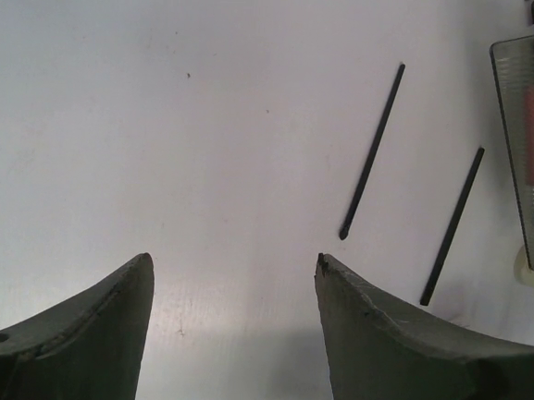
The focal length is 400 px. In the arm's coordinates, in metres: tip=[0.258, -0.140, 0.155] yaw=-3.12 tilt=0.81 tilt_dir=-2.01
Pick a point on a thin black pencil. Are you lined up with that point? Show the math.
Thin black pencil: at (395, 88)
Where the gripper would land if lowered vertically: (148, 208)
Error right in the image ~ 0.222 m
Error up in the image ~ 0.093 m
Image right, in the arm's axes = (cos(yaw), sin(yaw)) = (cos(-3.12), sin(-3.12)) = (-1.000, -0.022)
Image up, in the arm's axes = (-sin(yaw), cos(yaw)) = (0.022, -1.000)
Move = error right * image right + error up * image up = 0.222 * (-1.000, -0.022) + 0.093 * (0.022, -1.000) = (-0.220, -0.098) m
New position = tip + move = (0.258, -0.140) + (-0.220, -0.098) = (0.038, -0.238) m
Distance to move = sqrt((-0.220)**2 + (-0.098)**2) = 0.241 m
Lined up (within 0.02 m)? 0.241 >= 0.02, so no
